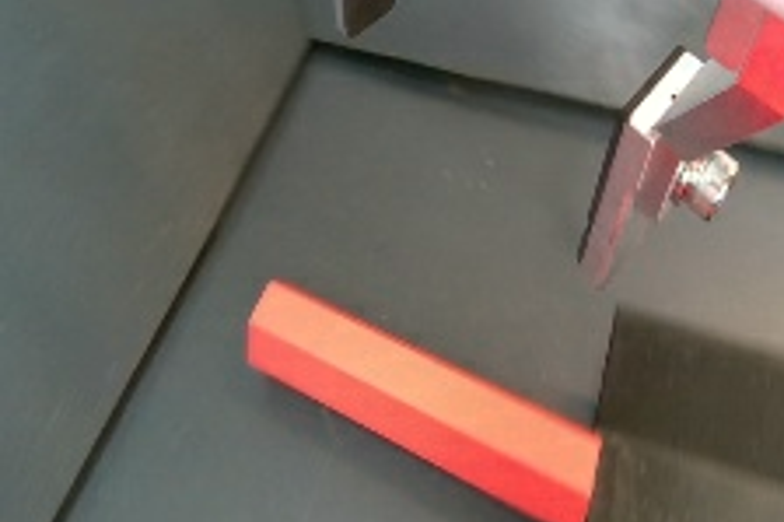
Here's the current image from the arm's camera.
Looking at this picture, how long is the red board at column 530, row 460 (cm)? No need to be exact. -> 15 cm.
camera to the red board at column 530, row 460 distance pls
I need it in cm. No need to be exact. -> 21 cm.
